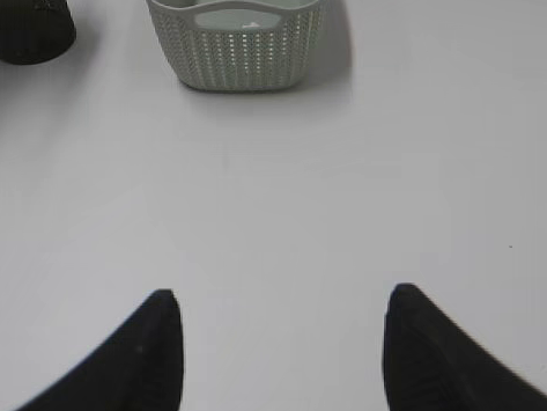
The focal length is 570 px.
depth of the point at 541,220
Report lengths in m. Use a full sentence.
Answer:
Along the camera's viewing axis, the point at 541,220 is 0.400 m out.
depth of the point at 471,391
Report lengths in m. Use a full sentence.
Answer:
Along the camera's viewing axis, the point at 471,391 is 0.079 m out.
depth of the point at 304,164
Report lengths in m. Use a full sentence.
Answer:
Along the camera's viewing axis, the point at 304,164 is 0.438 m out.
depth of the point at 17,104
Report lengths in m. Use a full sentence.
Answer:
Along the camera's viewing axis, the point at 17,104 is 0.486 m out.
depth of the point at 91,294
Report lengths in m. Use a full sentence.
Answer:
Along the camera's viewing axis, the point at 91,294 is 0.371 m out.
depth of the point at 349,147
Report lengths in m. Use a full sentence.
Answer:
Along the camera's viewing axis, the point at 349,147 is 0.449 m out.
